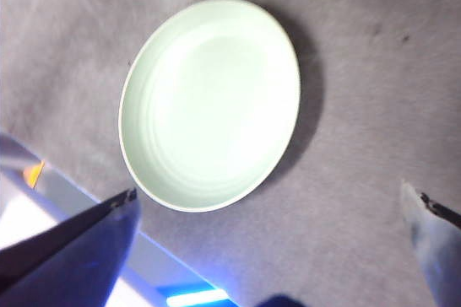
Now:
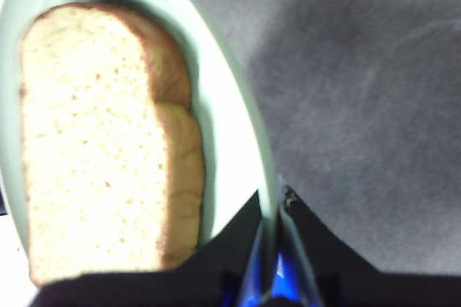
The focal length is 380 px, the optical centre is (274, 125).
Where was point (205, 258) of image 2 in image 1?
on the gripper
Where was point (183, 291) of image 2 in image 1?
on the gripper
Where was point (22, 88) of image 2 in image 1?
out of view
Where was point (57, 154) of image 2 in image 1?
out of view
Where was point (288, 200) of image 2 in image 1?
on the gripper
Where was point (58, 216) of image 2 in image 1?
out of view
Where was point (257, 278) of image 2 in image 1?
on the gripper
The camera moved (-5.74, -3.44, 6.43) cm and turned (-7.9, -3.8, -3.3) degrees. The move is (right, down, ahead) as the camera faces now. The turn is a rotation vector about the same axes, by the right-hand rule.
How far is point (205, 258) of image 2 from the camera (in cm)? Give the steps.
Same point in image 1: it moves with the camera, so can't triangulate
Depth by eye ≈ 8.4 cm
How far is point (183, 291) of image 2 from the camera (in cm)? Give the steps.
Same point in image 1: it moves with the camera, so can't triangulate
Depth by eye ≈ 5.5 cm
